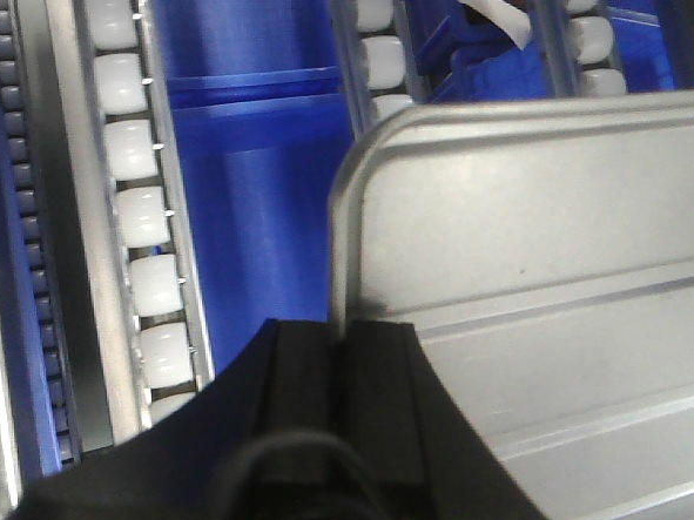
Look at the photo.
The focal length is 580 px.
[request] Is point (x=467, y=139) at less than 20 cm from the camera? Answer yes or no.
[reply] Yes
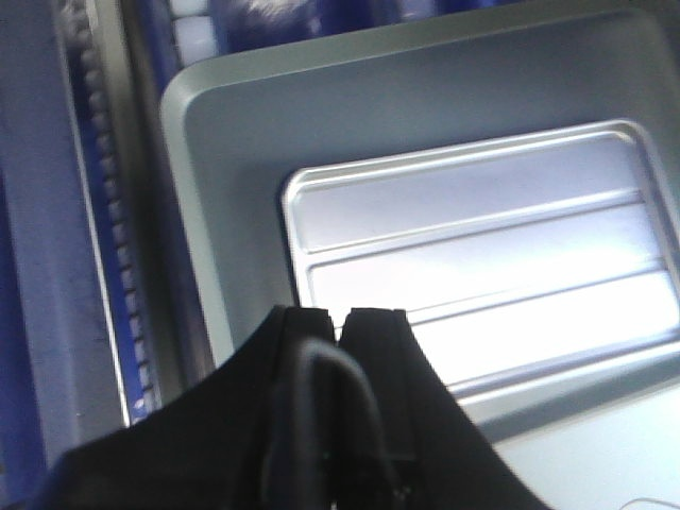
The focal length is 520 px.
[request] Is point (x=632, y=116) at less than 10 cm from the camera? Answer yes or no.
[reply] No
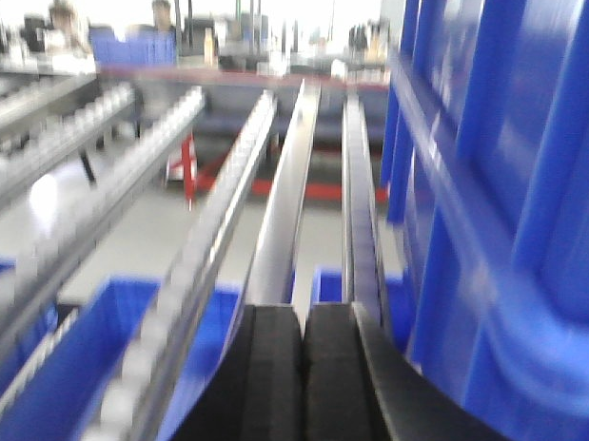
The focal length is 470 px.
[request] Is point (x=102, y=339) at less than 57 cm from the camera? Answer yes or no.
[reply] No
